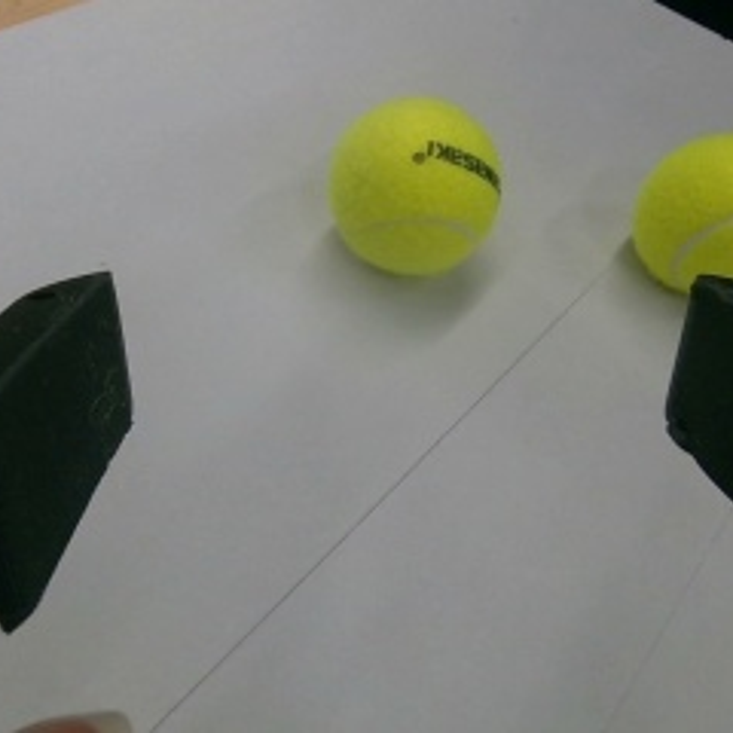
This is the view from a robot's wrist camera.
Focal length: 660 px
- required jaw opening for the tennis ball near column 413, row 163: 61 millimeters
